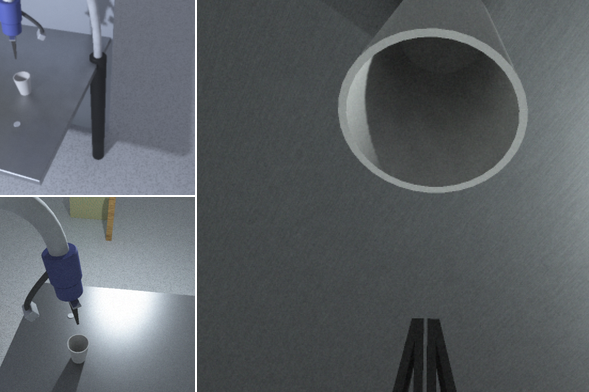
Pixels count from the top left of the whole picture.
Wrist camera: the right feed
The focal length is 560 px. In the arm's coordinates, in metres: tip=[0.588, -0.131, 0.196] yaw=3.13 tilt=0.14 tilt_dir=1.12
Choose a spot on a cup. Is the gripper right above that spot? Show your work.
Cup: at (434, 95)
Going straight down, the gripper lands at: (449, 38)
Error right in the image ≈ -0.006 m
Error up in the image ≈ -0.021 m
Image right, in the arm's axes = (cos(yaw), sin(yaw)) = (cos(3.13), sin(3.13)) = (-1.000, 0.012)
Image up, in the arm's axes = (-sin(yaw), cos(yaw)) = (-0.012, -1.000)
Move = error right × image right + error up × image up = -0.006 × (-1.000, 0.012) + (-0.021) × (-0.012, -1.000) = (0.006, 0.021) m
New position = tip + move = (0.588, -0.131) + (0.006, 0.021) = (0.594, -0.110) m
Length of the move = √(0.006² + 0.021²) = 0.022 m
Lined up (within 0.02 m)? 0.022 ≥ 0.02, so no
